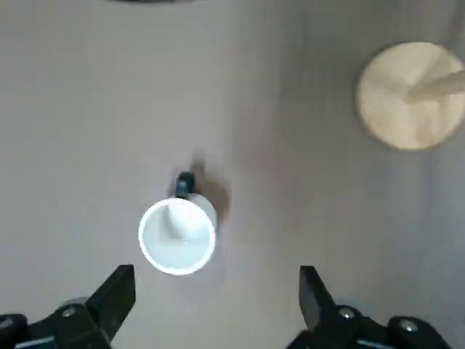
Operator: what's the side-to-side gap from the fingers to the mug at column 176, row 237
Roughly is fine.
Robot: left by 84 mm
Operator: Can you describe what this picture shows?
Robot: Seen from above, a white mug with a dark handle and a round, light wooden object with a post sit on a plain grey surface, with two black gripper fingers at the bottom edge.
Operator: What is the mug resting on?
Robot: A plain grey surface
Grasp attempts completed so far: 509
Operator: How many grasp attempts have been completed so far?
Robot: 509 grasp attempts
